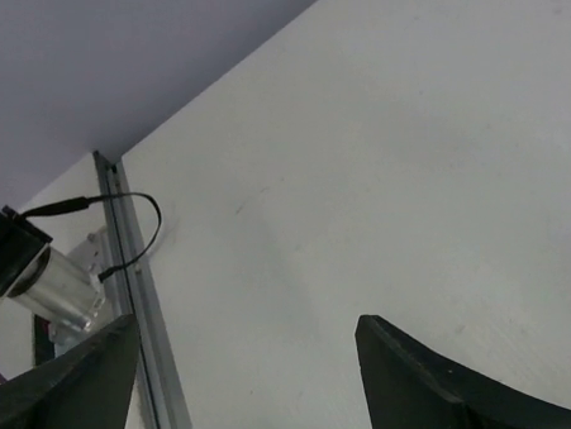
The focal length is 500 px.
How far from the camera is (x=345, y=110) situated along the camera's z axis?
0.526 metres

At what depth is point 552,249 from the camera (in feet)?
1.103

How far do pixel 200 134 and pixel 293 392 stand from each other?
381 mm

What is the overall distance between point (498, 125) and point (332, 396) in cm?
25.5

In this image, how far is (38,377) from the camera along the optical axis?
0.301 feet

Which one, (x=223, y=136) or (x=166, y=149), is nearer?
(x=223, y=136)

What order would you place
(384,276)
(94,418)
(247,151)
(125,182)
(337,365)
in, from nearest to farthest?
(94,418)
(337,365)
(384,276)
(247,151)
(125,182)

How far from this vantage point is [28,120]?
2.247 ft

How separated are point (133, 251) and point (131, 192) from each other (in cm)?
11.1

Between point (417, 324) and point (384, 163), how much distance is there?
162 mm

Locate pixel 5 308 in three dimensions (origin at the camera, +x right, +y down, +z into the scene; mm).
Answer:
(-363, 121, 614)

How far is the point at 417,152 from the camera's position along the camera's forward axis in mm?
445

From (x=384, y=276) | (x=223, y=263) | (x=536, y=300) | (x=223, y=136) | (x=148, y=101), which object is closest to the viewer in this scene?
(x=536, y=300)

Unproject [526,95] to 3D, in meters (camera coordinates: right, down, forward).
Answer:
(0.197, -0.097, 0.426)

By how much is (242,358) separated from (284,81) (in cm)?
35.5

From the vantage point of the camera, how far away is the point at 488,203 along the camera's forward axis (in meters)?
0.381

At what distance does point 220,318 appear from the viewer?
1.427 ft

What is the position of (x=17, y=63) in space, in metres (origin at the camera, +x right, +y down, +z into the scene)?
(-0.352, -0.198, 0.640)

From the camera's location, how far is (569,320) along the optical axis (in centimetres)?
30.4

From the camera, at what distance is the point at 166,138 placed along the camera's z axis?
2.216 feet

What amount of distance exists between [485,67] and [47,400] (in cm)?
47.5

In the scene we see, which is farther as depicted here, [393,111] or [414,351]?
[393,111]

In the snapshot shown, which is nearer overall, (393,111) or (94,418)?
(94,418)
